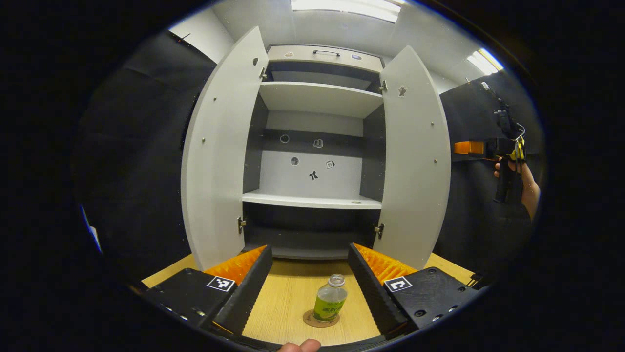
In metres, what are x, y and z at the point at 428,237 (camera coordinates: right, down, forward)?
(0.246, 0.144, 0.255)

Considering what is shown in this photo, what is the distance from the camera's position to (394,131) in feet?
1.407

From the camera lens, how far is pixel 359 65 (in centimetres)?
45.7

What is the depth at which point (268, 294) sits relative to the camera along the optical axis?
347 mm

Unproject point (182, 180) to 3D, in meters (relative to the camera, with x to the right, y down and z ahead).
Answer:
(-0.193, 0.003, 0.168)

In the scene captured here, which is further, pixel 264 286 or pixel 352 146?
pixel 352 146

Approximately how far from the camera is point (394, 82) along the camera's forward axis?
38.0 cm

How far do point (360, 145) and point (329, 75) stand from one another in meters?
0.413

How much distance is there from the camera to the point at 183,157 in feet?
0.544

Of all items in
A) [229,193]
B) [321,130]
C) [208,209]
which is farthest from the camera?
[321,130]

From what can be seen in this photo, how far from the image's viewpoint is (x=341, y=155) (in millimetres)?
734

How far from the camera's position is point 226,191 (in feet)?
1.060

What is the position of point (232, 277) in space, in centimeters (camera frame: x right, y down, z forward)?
(-5.7, 7.7, 7.6)

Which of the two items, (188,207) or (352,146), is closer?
(188,207)

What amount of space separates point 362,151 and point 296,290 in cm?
72.6

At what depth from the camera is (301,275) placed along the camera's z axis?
0.493 m

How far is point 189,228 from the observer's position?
17.2 cm

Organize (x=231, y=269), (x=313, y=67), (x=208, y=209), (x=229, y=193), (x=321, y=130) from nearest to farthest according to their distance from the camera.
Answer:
(x=231, y=269), (x=208, y=209), (x=229, y=193), (x=313, y=67), (x=321, y=130)

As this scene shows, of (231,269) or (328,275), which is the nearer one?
(231,269)

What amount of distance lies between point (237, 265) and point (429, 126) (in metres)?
0.426

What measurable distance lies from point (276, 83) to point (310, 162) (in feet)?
1.372

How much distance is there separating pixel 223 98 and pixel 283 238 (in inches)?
22.04

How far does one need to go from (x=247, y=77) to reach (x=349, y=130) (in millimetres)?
543
